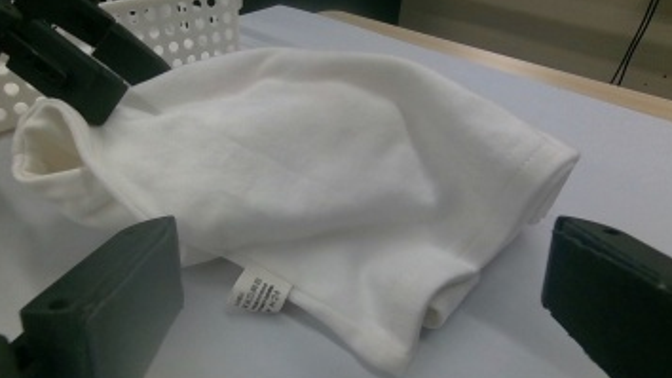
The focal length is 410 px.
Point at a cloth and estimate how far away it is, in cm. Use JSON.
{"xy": [302, 170], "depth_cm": 18.3}
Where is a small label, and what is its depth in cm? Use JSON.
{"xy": [261, 291], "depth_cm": 18.1}
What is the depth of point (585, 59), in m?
1.230
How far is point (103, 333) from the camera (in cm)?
6.2
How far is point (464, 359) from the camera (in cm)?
16.2
